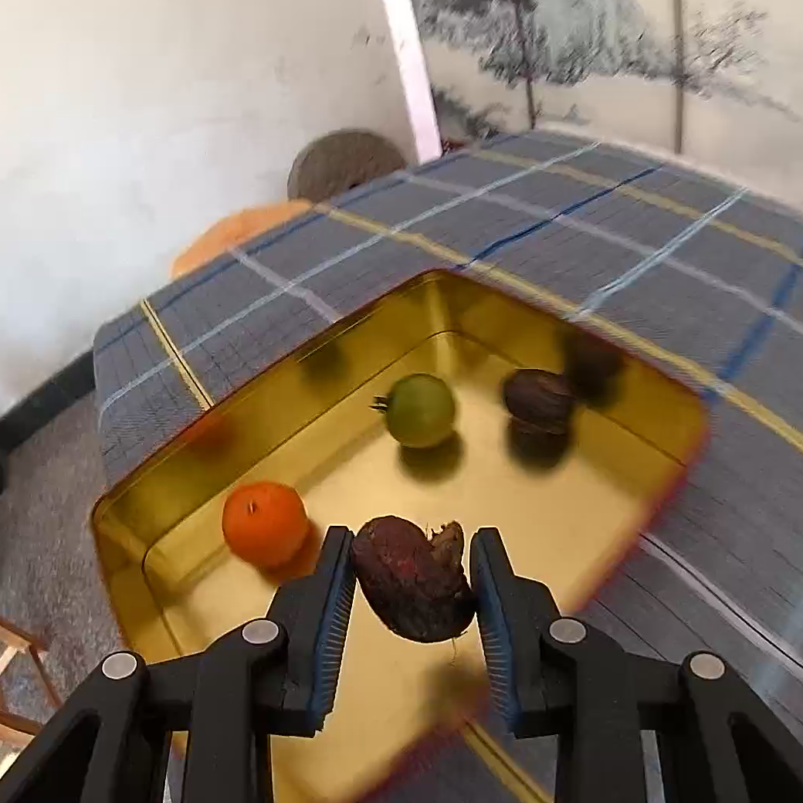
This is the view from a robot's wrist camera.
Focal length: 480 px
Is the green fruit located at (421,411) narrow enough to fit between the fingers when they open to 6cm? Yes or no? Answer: Yes
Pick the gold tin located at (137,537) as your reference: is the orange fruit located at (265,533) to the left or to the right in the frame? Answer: right
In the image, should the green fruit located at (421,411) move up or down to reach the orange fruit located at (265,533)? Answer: down
